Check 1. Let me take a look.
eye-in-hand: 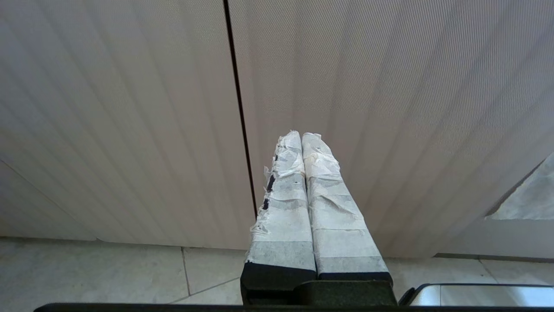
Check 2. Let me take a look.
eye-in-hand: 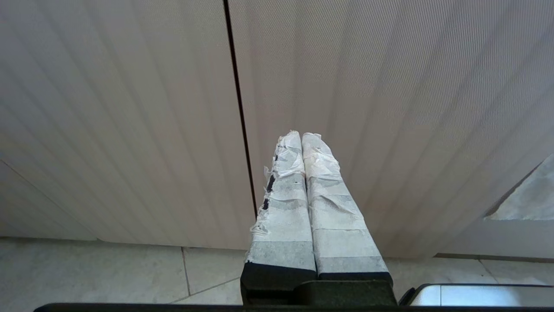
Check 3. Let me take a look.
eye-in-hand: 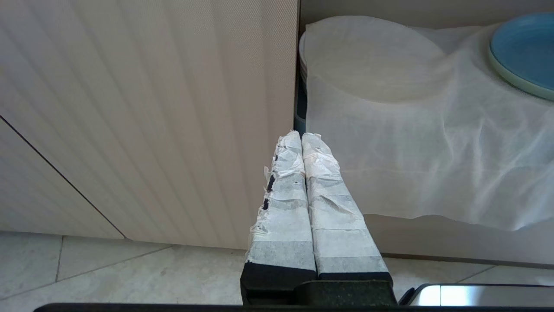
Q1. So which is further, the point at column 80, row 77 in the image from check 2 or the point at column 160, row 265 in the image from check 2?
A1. the point at column 160, row 265 in the image from check 2

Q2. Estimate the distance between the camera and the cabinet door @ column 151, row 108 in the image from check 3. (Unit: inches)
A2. 13.6 inches

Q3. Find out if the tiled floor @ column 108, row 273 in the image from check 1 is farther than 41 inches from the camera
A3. no

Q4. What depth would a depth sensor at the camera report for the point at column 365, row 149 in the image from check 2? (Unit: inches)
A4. 15.0 inches

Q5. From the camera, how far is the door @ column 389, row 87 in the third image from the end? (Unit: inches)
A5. 11.8 inches

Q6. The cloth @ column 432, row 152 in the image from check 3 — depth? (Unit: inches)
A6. 15.6 inches

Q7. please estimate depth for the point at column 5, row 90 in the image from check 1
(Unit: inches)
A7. 13.4 inches

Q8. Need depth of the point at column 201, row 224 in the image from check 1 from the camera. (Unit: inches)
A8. 23.6 inches

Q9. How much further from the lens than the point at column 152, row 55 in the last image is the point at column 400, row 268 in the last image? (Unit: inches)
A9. 16.3 inches

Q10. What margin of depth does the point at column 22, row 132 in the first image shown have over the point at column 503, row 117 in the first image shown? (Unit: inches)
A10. 2.9 inches

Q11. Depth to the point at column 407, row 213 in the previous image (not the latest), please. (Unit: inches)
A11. 19.9 inches

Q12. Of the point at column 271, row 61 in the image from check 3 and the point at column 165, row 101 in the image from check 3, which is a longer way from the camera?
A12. the point at column 165, row 101 in the image from check 3

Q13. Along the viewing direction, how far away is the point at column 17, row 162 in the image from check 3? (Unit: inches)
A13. 18.4 inches

